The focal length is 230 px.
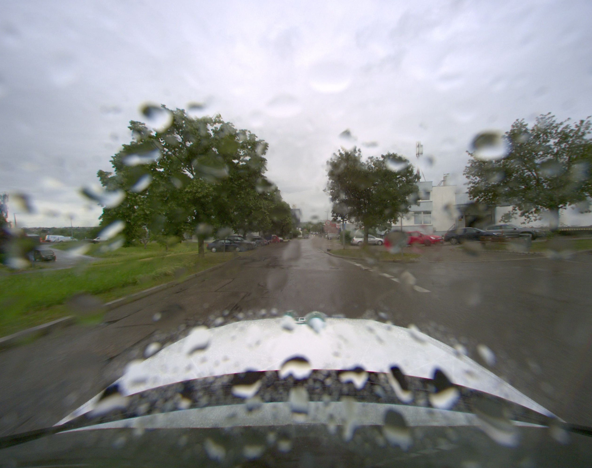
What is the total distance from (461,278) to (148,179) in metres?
14.9

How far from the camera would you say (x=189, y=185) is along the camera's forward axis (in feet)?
38.2

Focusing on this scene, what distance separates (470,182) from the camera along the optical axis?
573 inches

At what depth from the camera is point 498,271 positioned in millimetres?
7637

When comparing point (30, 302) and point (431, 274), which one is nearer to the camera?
point (30, 302)

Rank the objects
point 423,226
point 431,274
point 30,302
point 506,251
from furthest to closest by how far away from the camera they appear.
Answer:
point 423,226
point 506,251
point 431,274
point 30,302

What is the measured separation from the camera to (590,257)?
28.7 ft

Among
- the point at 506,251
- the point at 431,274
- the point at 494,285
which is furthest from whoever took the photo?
the point at 506,251

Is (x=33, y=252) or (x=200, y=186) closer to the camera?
(x=200, y=186)

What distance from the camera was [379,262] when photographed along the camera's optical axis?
12109 millimetres

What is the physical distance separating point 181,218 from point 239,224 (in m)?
18.2

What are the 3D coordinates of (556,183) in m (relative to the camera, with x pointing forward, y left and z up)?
(12.34, -14.64, 2.81)

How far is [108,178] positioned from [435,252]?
19255mm

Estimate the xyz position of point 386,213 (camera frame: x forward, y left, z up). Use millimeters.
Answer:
(13609, -5504, 1231)

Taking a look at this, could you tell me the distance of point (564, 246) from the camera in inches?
448

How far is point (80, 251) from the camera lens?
2181 inches

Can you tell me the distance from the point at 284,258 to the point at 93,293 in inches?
406

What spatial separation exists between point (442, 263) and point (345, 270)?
4412mm

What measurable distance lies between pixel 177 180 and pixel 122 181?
2.42 m

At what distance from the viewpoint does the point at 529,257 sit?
9784mm

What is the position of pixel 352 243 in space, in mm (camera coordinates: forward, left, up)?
(32567, -8112, -1388)

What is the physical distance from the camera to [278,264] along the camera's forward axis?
11.9 metres

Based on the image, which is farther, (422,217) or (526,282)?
(422,217)
